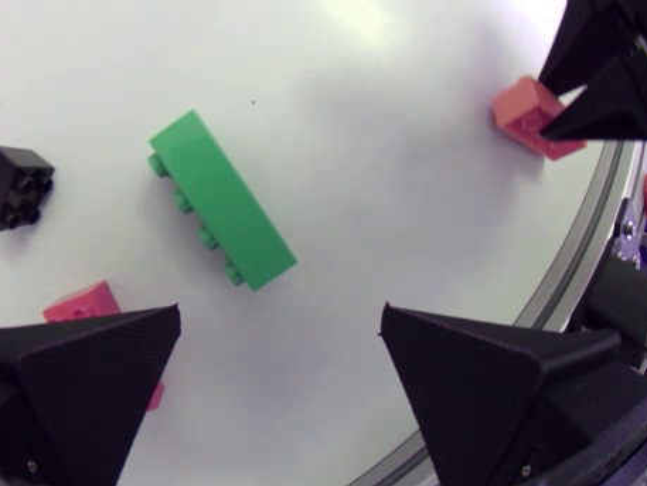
How wide does the green brick seen at [187, 160] measure in metres? Reply in plain English. Answer: The true width of the green brick seen at [187, 160] is 0.02 m.
The green brick seen at [187, 160] — how long is it in metres? Reply in plain English. Answer: The physical length of the green brick seen at [187, 160] comes to roughly 0.06 m.
what is distance of the pink brick seen at [527, 106] to the camera
Measure in metres. Reply in plain English. Answer: The depth at the pink brick seen at [527, 106] is 0.11 m.
what depth is the green brick seen at [187, 160] at
Measure in metres. Reply in plain English. Answer: The estimated depth of the green brick seen at [187, 160] from the camera is 0.10 m.
